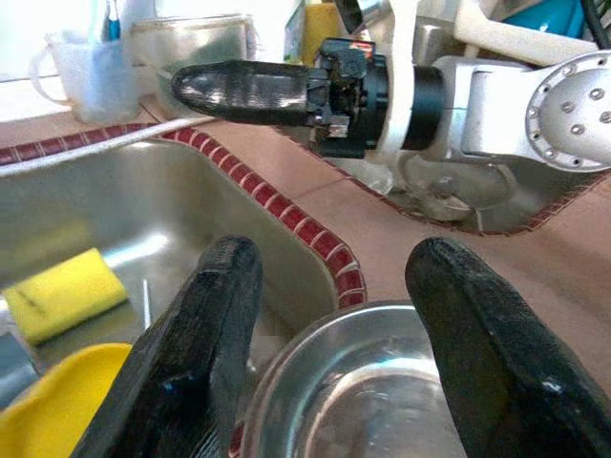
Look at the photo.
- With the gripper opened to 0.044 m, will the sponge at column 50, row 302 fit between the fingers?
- no
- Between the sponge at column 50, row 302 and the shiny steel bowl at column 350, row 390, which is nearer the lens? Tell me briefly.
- The shiny steel bowl is nearer.
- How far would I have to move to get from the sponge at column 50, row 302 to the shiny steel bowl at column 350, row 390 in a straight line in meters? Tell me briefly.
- My estimate is 0.329 m.
